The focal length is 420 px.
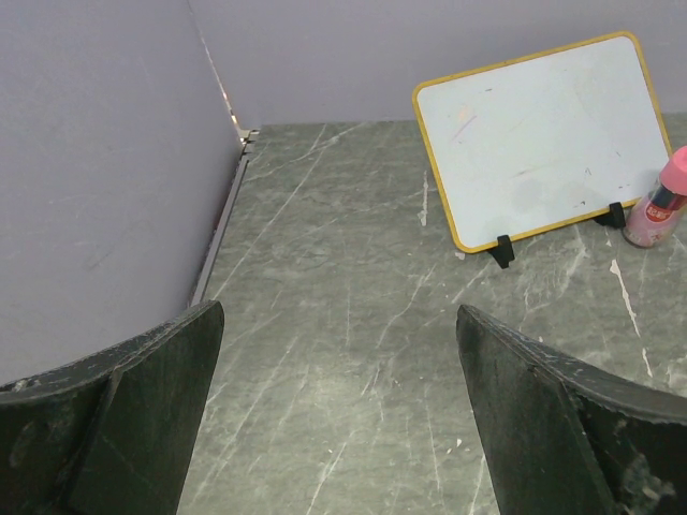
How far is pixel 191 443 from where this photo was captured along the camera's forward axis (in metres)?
0.12

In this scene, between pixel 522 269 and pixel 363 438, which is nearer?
pixel 363 438

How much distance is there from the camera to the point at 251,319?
1.672 ft

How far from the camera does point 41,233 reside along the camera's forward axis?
34.3cm

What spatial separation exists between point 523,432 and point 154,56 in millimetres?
554

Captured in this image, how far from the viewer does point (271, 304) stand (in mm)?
519

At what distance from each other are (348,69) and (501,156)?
273 mm

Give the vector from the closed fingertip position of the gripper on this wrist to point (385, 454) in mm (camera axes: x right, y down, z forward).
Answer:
(41, 170, 257)

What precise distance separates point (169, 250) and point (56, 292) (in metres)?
0.18

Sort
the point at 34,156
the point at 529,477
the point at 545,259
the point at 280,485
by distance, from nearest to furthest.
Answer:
1. the point at 529,477
2. the point at 34,156
3. the point at 280,485
4. the point at 545,259

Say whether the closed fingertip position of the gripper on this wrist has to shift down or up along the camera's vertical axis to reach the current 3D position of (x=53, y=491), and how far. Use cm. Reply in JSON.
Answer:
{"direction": "down", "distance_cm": 1.8}

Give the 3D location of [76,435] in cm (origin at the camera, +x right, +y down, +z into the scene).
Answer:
(-4.4, 2.9, 6.9)

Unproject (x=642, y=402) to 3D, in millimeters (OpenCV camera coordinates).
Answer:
(49, 23, 68)

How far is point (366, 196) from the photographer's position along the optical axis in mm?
601

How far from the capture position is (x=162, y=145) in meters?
0.51

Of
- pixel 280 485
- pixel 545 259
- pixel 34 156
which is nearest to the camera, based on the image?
pixel 34 156

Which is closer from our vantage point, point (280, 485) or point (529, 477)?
point (529, 477)

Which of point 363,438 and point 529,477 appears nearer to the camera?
point 529,477

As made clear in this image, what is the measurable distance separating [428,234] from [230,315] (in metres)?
0.27

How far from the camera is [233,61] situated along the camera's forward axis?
63.5 centimetres

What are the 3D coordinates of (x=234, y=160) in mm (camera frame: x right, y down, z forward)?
(-185, -171, 719)

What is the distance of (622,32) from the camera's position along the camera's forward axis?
51.7cm

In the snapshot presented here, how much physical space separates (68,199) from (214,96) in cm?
34.2

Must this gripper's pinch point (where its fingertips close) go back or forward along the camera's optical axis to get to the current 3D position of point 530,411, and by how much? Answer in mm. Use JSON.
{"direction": "back", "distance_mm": 59}

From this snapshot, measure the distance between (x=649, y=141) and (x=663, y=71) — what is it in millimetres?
149

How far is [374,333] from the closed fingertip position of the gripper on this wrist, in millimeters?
339

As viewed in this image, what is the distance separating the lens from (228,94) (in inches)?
26.92
